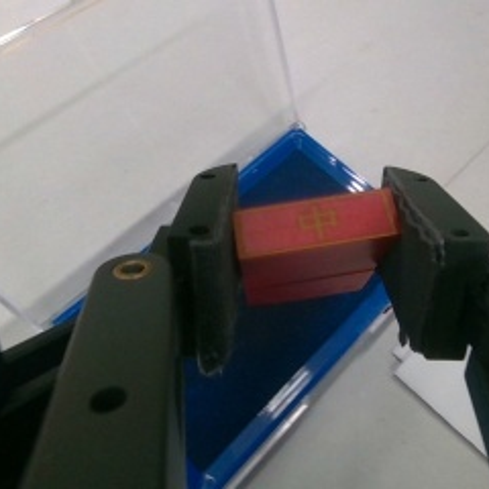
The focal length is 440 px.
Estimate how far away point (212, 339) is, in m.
0.086
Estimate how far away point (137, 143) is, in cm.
19.7
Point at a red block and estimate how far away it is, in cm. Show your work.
Pixel: (312, 241)
Edges: (238, 259), (395, 235)
Apparent size = sqrt((395 - 238)^2 + (259 - 235)^2) = 159 px
Real size: about 3.4 cm
Depth = focal length * real size / apparent size = 440 * 3.4 / 159 = 9.4 cm
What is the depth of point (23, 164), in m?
0.165
